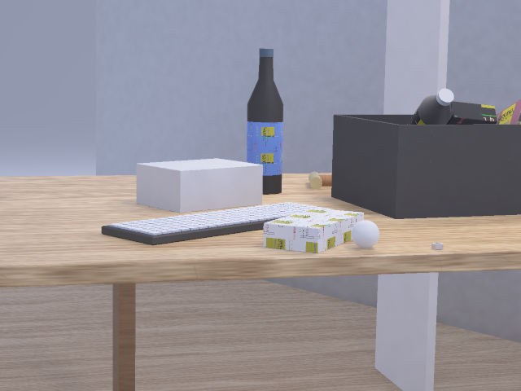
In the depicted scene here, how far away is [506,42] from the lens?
4.60 m

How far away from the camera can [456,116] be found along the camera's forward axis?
6.793ft

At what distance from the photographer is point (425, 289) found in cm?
374.2

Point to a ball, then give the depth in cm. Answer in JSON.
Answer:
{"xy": [365, 234], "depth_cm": 162.6}

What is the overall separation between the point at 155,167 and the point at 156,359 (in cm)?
241.3

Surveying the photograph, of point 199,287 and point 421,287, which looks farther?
point 199,287

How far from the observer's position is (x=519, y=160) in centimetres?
201.1

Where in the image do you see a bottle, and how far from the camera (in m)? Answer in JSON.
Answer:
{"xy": [266, 125], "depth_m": 2.223}

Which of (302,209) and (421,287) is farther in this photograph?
(421,287)

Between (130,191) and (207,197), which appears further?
(130,191)

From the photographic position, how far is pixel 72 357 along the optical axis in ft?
14.18

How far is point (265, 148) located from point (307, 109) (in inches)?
129.70

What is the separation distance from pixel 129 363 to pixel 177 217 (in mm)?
1724

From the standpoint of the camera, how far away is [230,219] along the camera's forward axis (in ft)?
5.89

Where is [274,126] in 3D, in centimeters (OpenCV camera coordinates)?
(3.0, -14.3, 222.9)

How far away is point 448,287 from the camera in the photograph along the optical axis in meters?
4.93

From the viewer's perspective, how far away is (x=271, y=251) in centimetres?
160.9

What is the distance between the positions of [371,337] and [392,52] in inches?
53.09

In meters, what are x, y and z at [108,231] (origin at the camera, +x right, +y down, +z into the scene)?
(-0.242, 0.058, 1.712)
